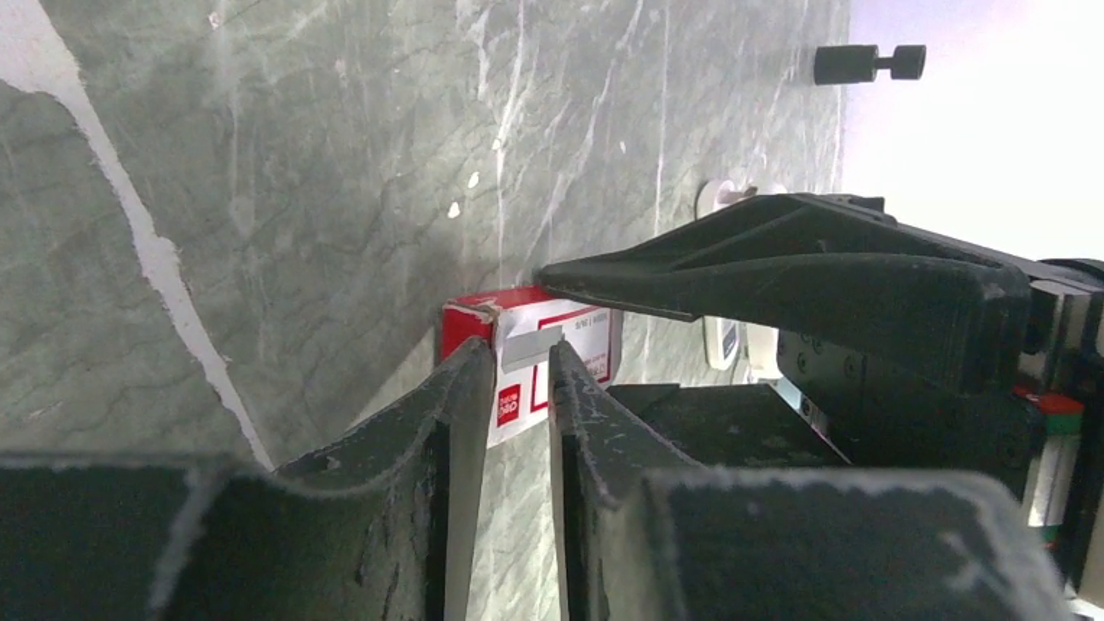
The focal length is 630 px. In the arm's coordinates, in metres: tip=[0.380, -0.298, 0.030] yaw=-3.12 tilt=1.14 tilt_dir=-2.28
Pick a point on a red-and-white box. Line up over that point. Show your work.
Red-and-white box: pixel (516, 318)
Where the gripper would land: (440, 336)
Error right in the picture ≈ 0.011 m
Error up in the picture ≈ 0.005 m
Picture right, in the arm's axes = (cos(yaw), sin(yaw)) = (cos(-3.12), sin(-3.12)) = (-1.000, -0.022)
Picture up, in the arm's axes = (-sin(yaw), cos(yaw)) = (0.022, -1.000)
Move = error right × picture right + error up × picture up = 0.011 × (-1.000, -0.022) + 0.005 × (0.022, -1.000) = (-0.011, -0.005) m
Goal = tip + move = (0.380, -0.298) + (-0.011, -0.005) = (0.369, -0.303) m
Distance to move = √((-0.011)² + (-0.005)²) = 0.012 m
Already lined up (within 0.02 m)? 0.012 < 0.02, so yes
